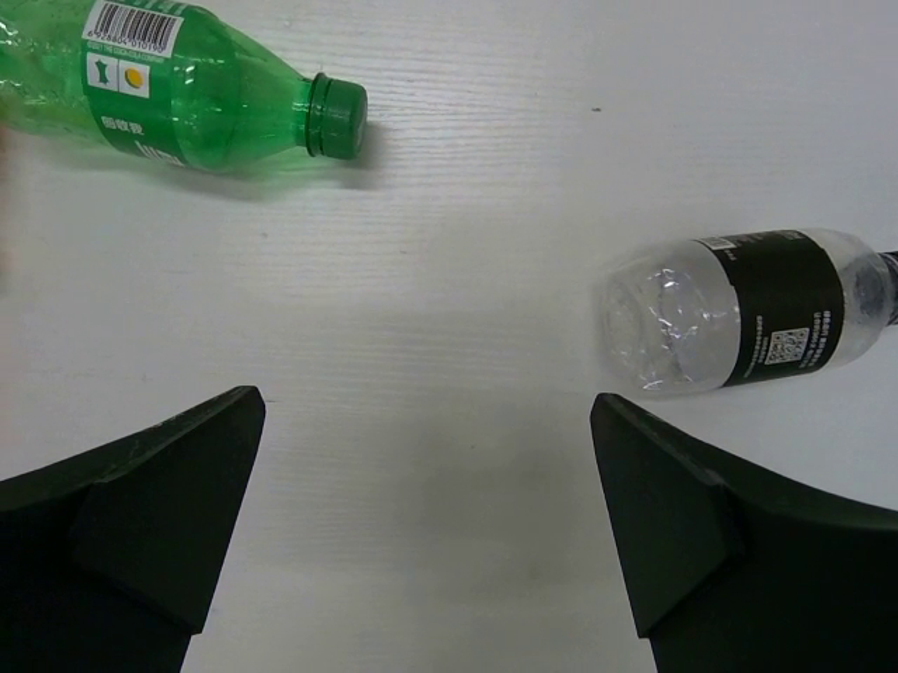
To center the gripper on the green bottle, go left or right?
Left
